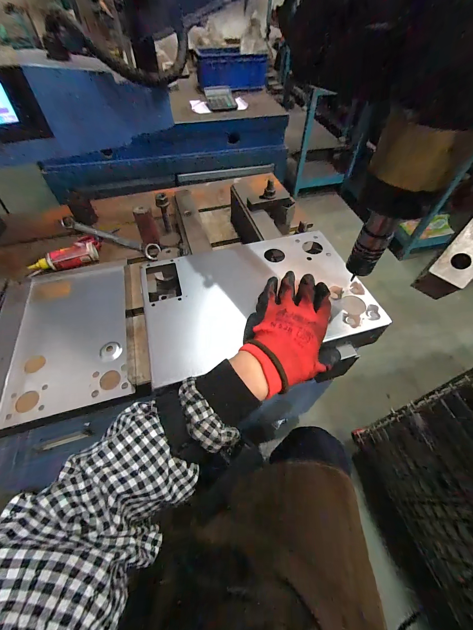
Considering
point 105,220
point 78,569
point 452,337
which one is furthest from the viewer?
point 452,337

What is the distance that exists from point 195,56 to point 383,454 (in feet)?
6.152

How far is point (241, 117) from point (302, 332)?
1.166 metres

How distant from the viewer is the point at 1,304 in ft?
1.471

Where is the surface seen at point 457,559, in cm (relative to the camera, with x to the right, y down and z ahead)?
(57.7, 64.0, 65.5)

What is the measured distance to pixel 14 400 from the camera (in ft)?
1.257

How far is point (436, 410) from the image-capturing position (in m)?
0.613

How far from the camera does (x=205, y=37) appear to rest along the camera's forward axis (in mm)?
1609

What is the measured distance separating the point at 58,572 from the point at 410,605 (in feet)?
3.933

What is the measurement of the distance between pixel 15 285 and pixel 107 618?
53.4cm

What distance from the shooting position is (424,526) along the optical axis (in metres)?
0.745

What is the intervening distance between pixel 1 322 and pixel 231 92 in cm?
121.7

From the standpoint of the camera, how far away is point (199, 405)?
0.740ft

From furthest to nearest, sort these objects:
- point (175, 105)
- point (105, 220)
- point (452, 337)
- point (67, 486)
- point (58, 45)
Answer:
point (452, 337) > point (175, 105) > point (105, 220) > point (58, 45) > point (67, 486)

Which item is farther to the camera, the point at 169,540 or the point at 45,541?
the point at 169,540

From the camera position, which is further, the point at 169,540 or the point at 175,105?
the point at 175,105

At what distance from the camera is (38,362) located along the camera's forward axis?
41.7 centimetres

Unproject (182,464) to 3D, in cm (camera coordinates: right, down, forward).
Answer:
(-4.9, 13.4, 22.4)

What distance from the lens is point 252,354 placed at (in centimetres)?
25.4

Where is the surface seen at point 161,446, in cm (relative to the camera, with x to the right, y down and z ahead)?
(-6.6, 11.6, 22.0)

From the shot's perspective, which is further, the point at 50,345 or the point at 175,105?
the point at 175,105

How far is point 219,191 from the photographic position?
0.756 m

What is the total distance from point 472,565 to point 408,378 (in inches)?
28.98
